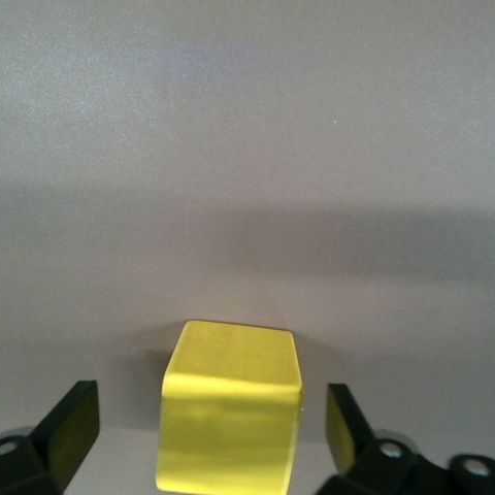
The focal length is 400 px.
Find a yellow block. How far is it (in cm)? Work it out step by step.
Position in the image: (232, 384)
Edges: (162, 404), (299, 416)
Size in pixels = sqrt((299 - 162)**2 + (416 - 404)**2) = 138 px
Actual size ~ 4.8 cm
Depth = focal length * actual size / size in pixels = 400 * 4.8 / 138 = 13.9 cm
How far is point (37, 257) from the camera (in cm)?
18.1
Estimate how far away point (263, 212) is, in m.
0.174
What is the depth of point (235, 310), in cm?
18.5
